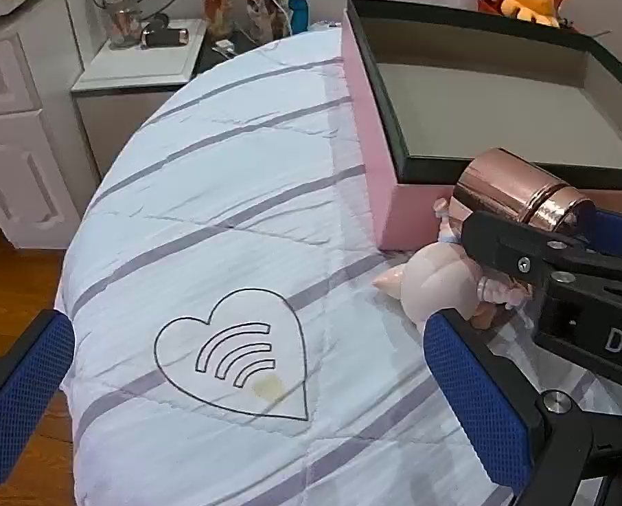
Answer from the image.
camera range to the surface at (176, 49) = 924mm
the surface at (60, 69)–the surface at (176, 49) distance = 299mm
nearest pick (the surface at (427, 471), the surface at (176, 161)) = the surface at (427, 471)
depth to the surface at (499, 87) = 342mm
the surface at (466, 307) vs the surface at (60, 69) closest = the surface at (466, 307)
the surface at (584, 253) camera range = 110mm
